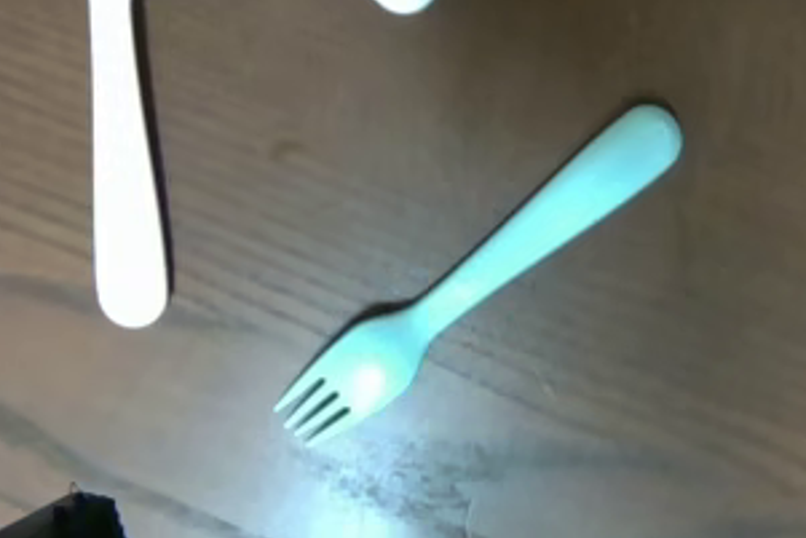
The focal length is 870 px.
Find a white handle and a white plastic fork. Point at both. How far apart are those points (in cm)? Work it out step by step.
White handle: pixel (630, 153), depth ≈ 27.8 cm
White plastic fork: pixel (357, 378), depth ≈ 27.5 cm
Offset across the image ≈ 11.2 cm
Depth offset = 27.8 − 27.5 = 0.3 cm
Total distance = √(offset across the image² + depth offset²) = √(11.2² + 0.3²) = 11.2 cm
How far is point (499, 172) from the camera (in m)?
0.28
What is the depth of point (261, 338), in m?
0.28
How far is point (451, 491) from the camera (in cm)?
29.1
